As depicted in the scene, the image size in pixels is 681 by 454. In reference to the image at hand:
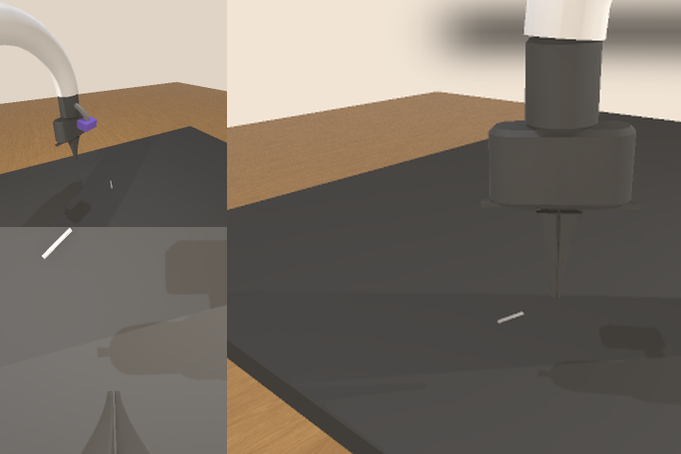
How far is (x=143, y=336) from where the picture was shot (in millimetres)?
217

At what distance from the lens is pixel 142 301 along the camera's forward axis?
8.30 inches

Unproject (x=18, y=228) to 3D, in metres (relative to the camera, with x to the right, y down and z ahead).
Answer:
(-0.082, -0.096, 0.195)

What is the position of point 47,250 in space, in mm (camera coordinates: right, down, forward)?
(-57, -78, 196)

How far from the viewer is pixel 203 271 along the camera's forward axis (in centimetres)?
20.7

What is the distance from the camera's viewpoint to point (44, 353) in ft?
0.712

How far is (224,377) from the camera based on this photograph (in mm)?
228

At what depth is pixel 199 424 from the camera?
0.237 m

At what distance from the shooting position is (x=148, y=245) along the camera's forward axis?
0.661 feet

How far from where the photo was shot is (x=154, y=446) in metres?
0.240

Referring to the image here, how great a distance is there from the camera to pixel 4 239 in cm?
19.6
